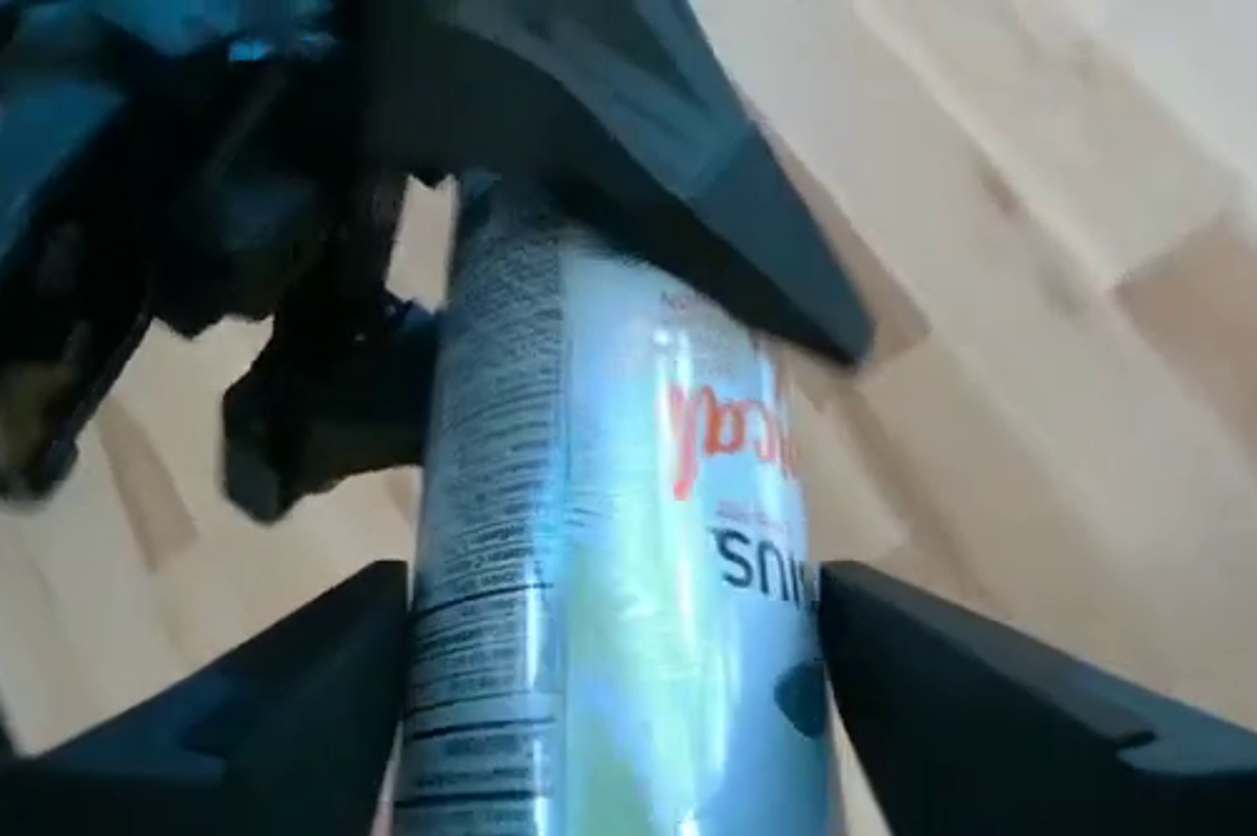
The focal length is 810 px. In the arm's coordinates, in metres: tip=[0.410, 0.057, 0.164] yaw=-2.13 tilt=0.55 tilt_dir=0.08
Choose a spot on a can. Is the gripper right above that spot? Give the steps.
Can: pixel (614, 734)
Going straight down, the gripper lands at: (624, 590)
Gap right in the image ≈ 0.006 m
Gap up in the image ≈ -0.012 m
Image right, in the arm's axes = (cos(yaw), sin(yaw)) = (cos(-2.13), sin(-2.13)) = (-0.531, -0.848)
Image up, in the arm's axes = (-sin(yaw), cos(yaw)) = (0.848, -0.531)
Move = gap right × image right + gap up × image up = 0.006 × (-0.531, -0.848) + (-0.012) × (0.848, -0.531) = (-0.013, 0.001) m
New position = tip + move = (0.410, 0.057) + (-0.013, 0.001) = (0.397, 0.058) m
Length of the move = √((-0.013)² + 0.001²) = 0.013 m
Lined up (within 0.02 m)? 0.013 < 0.02, so yes
